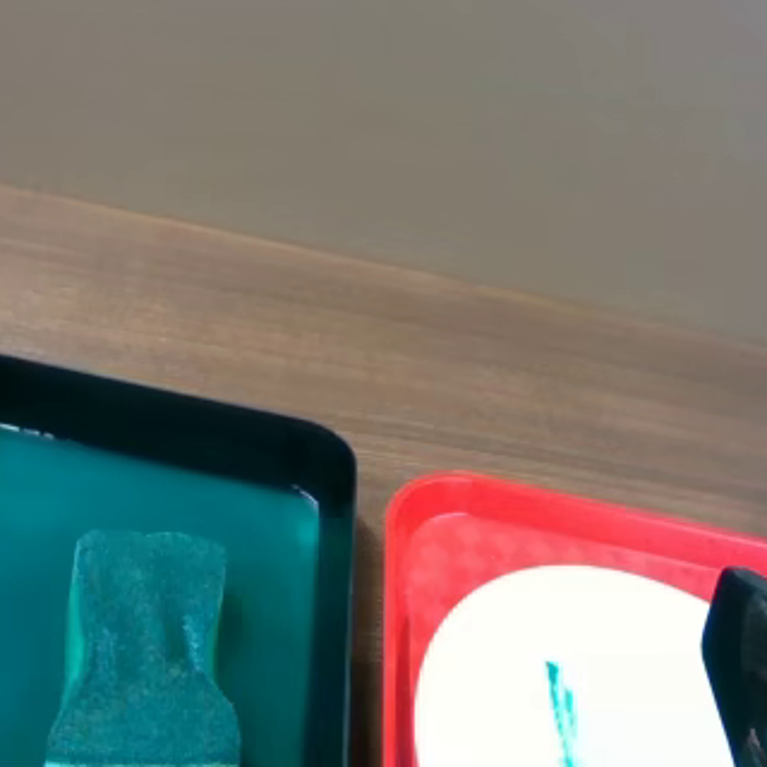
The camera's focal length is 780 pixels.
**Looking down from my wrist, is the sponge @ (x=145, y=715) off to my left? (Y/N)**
Y.

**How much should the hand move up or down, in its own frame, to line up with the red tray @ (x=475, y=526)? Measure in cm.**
Down 17.4 centimeters.

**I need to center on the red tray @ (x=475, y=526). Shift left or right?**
Right.

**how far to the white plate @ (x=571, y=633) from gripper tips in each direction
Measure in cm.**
Right 10.4 centimeters, down 17.8 centimeters, forward 16.3 centimeters.

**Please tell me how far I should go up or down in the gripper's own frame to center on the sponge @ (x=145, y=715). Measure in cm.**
Down 12.6 centimeters.

